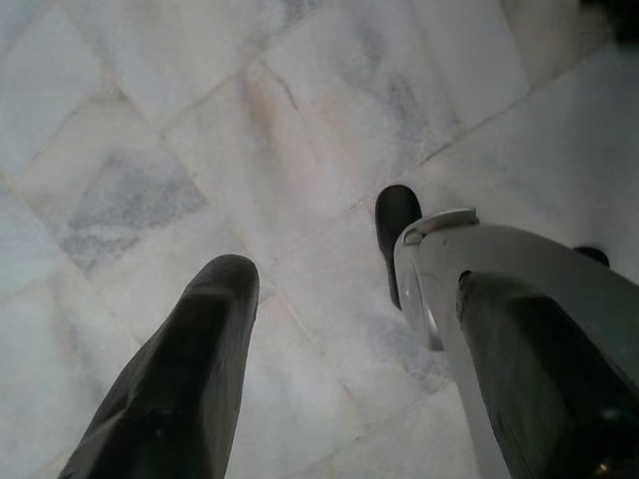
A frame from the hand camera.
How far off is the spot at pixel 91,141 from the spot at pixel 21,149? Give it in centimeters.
~11.9 centimeters
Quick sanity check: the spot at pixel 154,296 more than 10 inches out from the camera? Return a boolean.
True
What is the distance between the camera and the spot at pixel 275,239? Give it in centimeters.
The camera is 64.4 centimeters from the spot at pixel 275,239.
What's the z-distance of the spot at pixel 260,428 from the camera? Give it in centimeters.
Its depth is about 67.5 centimeters.
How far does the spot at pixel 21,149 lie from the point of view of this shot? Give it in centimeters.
Close to 65.2 centimeters.
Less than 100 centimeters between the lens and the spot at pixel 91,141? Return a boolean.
True
